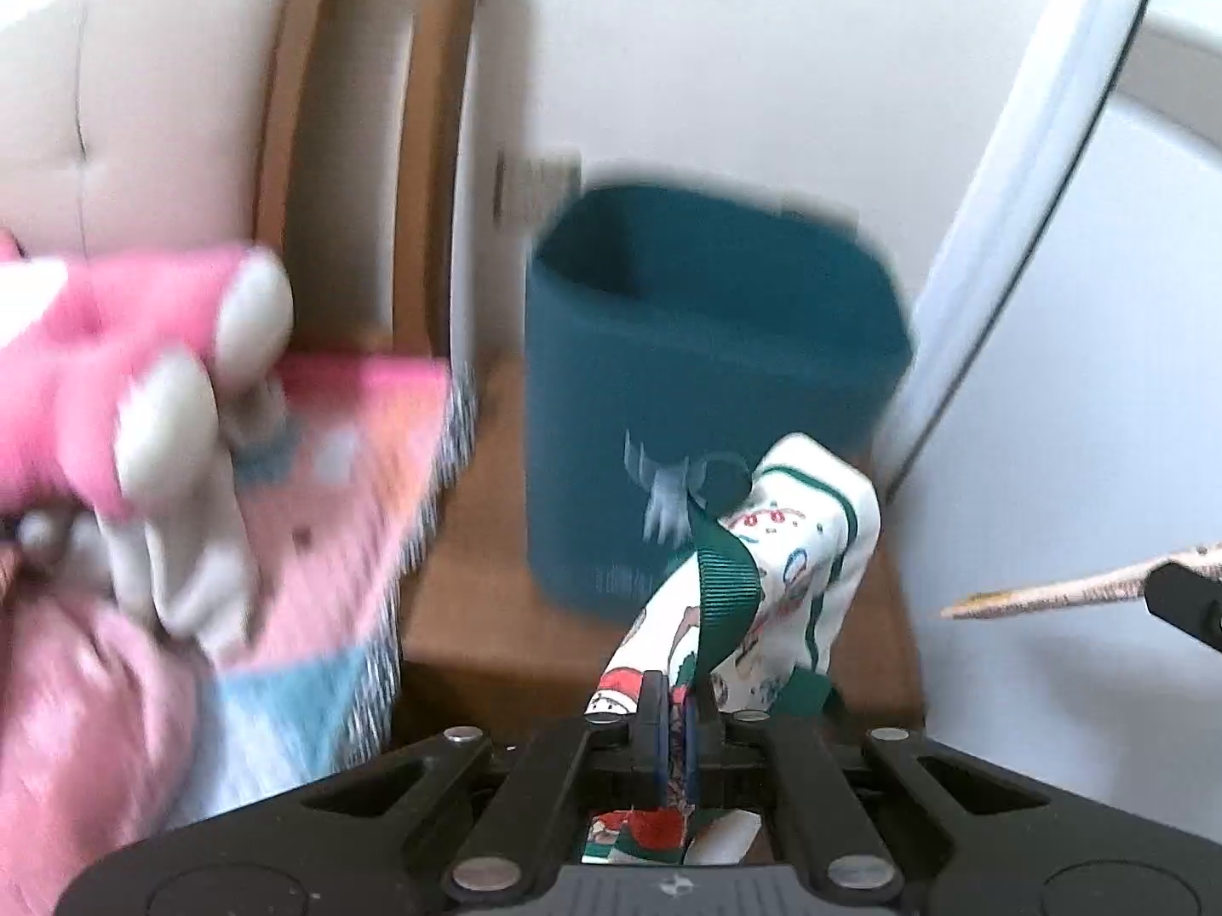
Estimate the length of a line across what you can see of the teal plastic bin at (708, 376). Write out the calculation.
Physical size: about 19.4 cm
Edges: (525, 400), (893, 396)
Size in pixels = sqrt((893 - 525)^2 + (400 - 396)^2) = 368 px
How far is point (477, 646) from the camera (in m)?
0.471
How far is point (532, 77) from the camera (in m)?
0.440
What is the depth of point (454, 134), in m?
0.410
